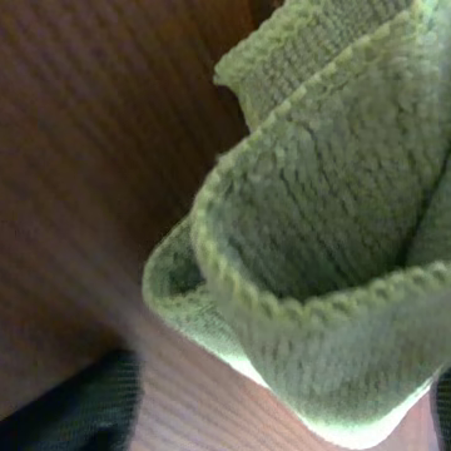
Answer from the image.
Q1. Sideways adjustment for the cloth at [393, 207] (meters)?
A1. 0.023 to the right

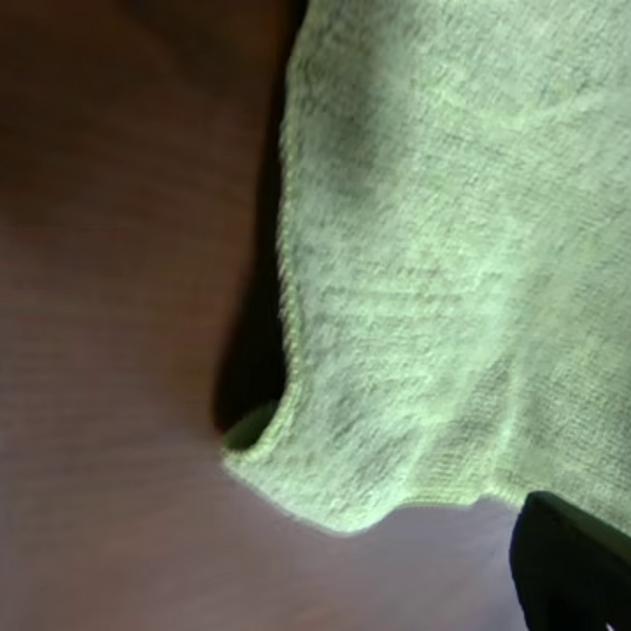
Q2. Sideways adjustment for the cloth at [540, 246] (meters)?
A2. 0.099 to the right

